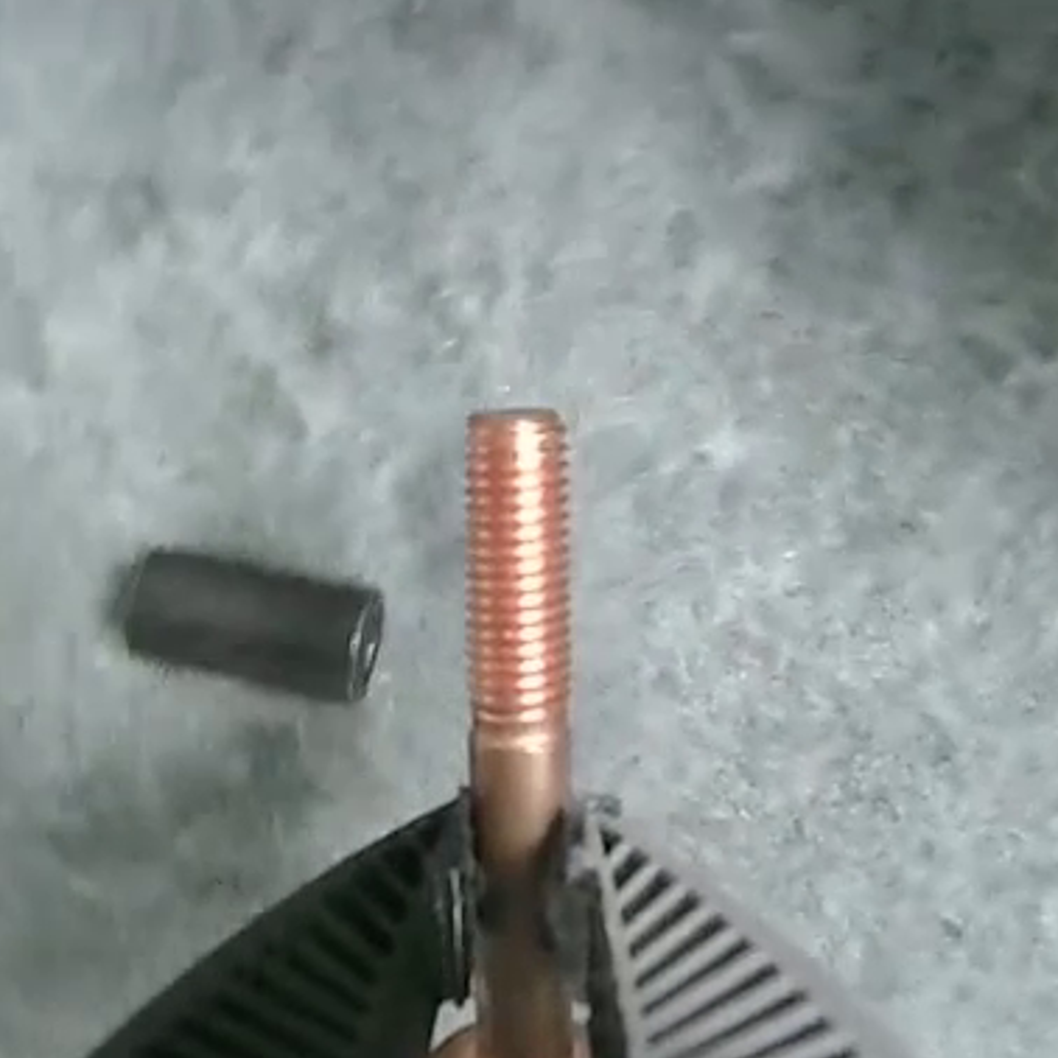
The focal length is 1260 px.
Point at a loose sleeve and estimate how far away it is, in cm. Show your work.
Location: (247, 625)
Edges: (231, 679), (258, 561)
Apparent span = sqrt((258 - 231)^2 + (679 - 561)^2) = 121 px
Real span ≈ 1.8 cm
Distance = focal length * real span / apparent span = 1260 * 1.8 / 121 = 18.7 cm
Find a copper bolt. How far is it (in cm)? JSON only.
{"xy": [519, 572], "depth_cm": 11.7}
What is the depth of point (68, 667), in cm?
20.1
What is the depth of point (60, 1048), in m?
0.225
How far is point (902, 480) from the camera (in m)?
0.175
